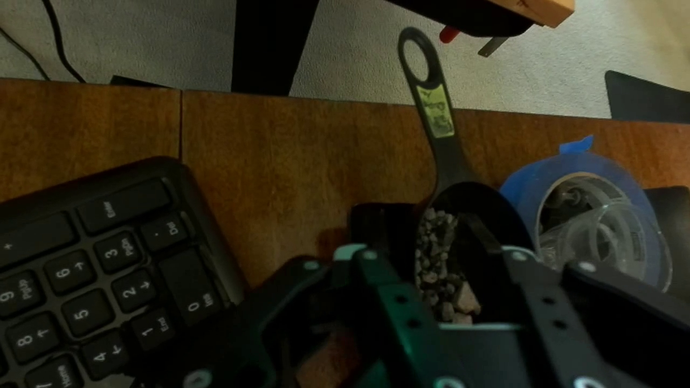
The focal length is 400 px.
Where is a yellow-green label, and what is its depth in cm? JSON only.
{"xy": [432, 97], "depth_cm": 18.9}
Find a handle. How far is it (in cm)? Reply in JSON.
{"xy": [454, 173], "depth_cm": 18.8}
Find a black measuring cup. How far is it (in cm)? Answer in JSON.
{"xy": [463, 195], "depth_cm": 19.7}
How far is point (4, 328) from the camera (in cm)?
15.6
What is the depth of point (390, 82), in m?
1.19
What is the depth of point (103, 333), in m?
0.17
